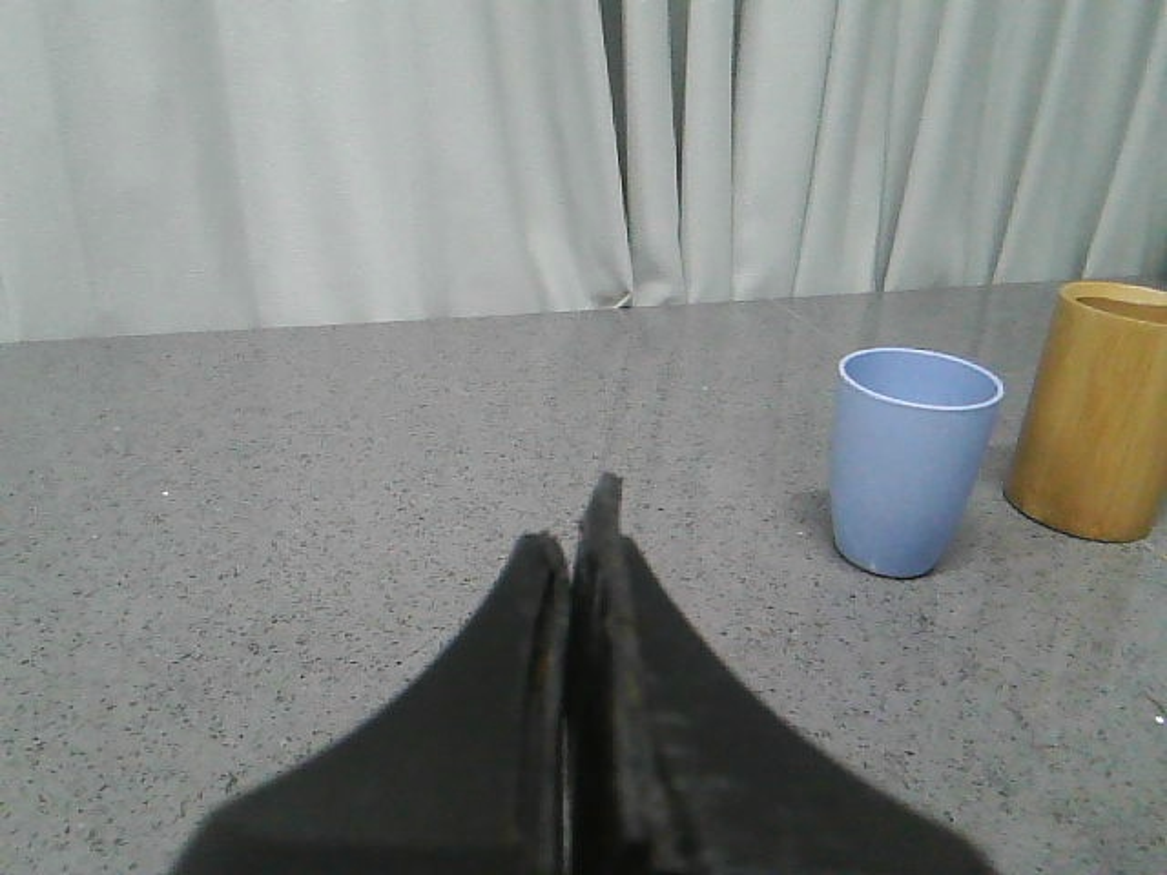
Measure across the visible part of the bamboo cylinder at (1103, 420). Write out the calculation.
Real size ≈ 14.8 cm
Opposite edges: (1074, 534), (1138, 287)
Size in the image = √((1138 - 1074)² + (534 - 287)²) = 255 px
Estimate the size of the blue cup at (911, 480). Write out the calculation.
Real size ≈ 12.0 cm
Opposite edges: (902, 576), (924, 351)
Size in the image = √((924 - 902)² + (576 - 351)²) = 226 px
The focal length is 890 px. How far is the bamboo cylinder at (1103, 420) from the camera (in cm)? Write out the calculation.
Depth = focal length · real size / size in the image = 890 · 14.8 / 255 = 51.7 cm
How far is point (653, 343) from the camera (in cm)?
78.2
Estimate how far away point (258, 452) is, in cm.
57.7
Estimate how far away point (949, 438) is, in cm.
42.3
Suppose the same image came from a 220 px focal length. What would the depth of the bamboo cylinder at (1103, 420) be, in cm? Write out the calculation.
Depth = focal length · real size / size in the image = 220 · 14.8 / 255 = 12.8 cm
